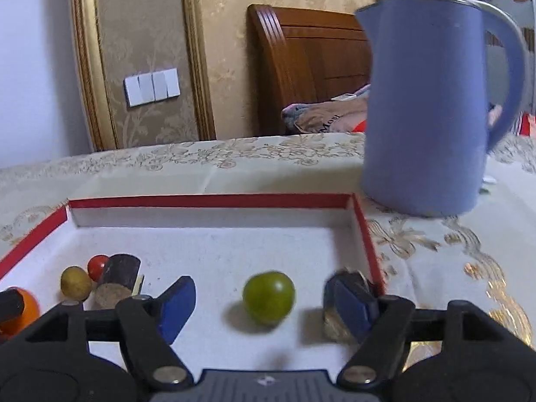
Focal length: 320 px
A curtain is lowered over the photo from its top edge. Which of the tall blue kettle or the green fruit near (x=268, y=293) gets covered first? The tall blue kettle.
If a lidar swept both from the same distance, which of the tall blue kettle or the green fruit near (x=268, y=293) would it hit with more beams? The tall blue kettle.
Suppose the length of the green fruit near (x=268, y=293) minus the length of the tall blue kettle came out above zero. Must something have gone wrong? Yes.
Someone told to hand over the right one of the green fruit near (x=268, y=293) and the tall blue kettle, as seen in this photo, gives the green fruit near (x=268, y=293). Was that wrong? Yes.
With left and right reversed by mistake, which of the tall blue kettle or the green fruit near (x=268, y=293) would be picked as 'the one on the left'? The tall blue kettle.
